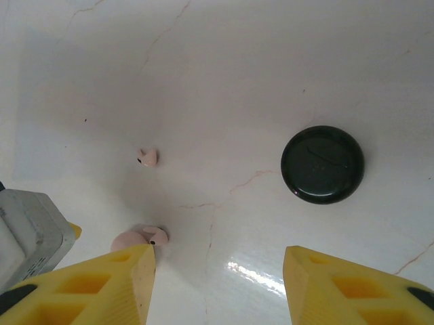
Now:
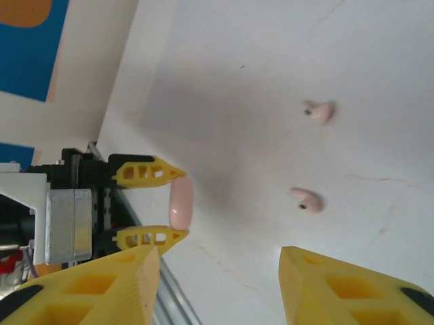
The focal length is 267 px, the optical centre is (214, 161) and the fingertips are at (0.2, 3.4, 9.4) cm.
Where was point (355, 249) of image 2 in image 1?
[199, 264]
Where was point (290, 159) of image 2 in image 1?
[139, 200]
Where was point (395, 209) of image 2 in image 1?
[213, 226]
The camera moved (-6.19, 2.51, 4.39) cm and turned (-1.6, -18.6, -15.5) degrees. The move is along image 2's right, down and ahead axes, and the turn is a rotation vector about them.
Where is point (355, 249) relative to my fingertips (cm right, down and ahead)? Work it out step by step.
Match in image 1: (199, 264)
Lens distortion: small
Corrected for the turn = (199, 264) rotated by (1.6, 18.6, 15.5) degrees = (259, 261)
Disparity in x = 259 − 355 = -96 px
Pixels from centre = 259 − 214 = 45 px
Depth = (focal length × move right − pixels from centre × move ahead) / disparity = (267 × (-6.19) − 45 × 4.39) / (-96) = (-1652.73 − 197.55) / (-96) = -1850.28 / (-96) = 19.3 cm
Right of the camera ≈ 10.3 cm
Down from the camera ≈ 6.5 cm
Offset = (right, down, depth) − fingertips = (10.3, 6.5, 19.3) − (0.2, 3.4, 9.4) = (10.1, 3.1, 9.9) cm
Between the fingers? no
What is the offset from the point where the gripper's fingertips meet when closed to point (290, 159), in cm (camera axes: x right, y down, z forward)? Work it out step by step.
Match in image 1: (139, 200)
Lens distortion: small
Corrected for the turn = (139, 200) rotated by (1.6, 18.6, 15.5) degrees = (220, 182)
Disparity in x = 220 − 290 = -70 px
Pixels from centre = 220 − 214 = 6 px
Depth = (focal length × move right − pixels from centre × move ahead) / disparity = (267 × (-6.19) − 6 × 4.39) / (-70) = (-1652.73 − 26.34) / (-70) = -1679.07 / (-70) = 24.0 cm
Right of the camera = (x − centre x) × depth / focal length = (290 − 214) × 24.0 / 267 = 6.8 cm
Down from the camera = (y − centre y) × depth / focal length = (159 − 161) × 24.0 / 267 = -0.2 cm
Offset = (right, down, depth) − fingertips = (6.8, -0.2, 24.0) − (0.2, 3.4, 9.4) = (6.6, -3.6, 14.6) cm
Between the fingers? no
